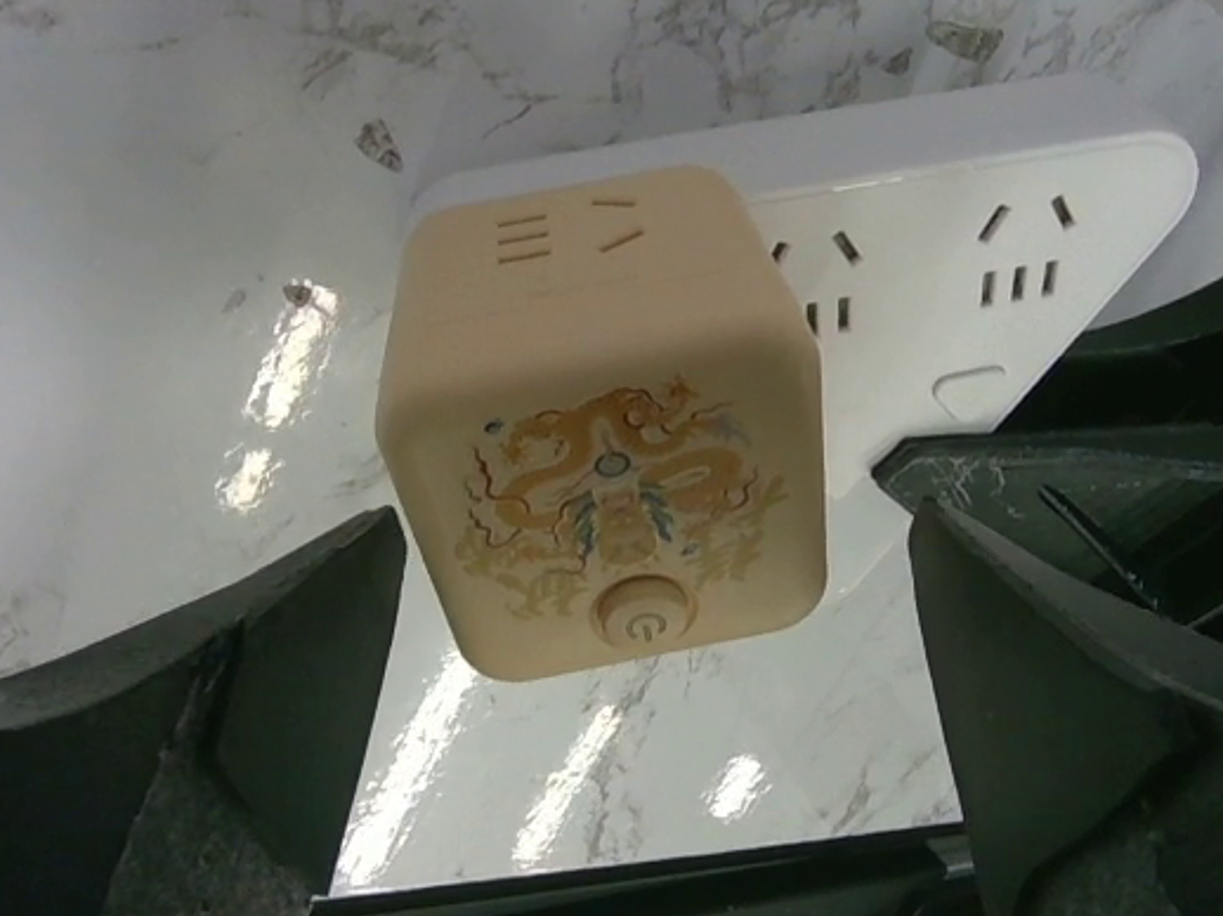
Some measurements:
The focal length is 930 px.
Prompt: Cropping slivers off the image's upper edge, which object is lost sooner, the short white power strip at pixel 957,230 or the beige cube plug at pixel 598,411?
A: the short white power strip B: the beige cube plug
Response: A

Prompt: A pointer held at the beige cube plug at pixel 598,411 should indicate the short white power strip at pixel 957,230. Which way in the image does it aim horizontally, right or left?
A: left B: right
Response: B

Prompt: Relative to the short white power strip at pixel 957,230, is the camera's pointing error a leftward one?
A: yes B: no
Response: A

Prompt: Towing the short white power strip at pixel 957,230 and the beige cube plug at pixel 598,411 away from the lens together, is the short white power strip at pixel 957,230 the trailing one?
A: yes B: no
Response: B

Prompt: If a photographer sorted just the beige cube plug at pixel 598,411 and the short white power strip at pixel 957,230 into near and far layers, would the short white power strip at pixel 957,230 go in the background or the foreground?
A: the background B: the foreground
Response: A

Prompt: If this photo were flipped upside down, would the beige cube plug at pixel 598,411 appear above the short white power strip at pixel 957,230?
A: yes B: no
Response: A

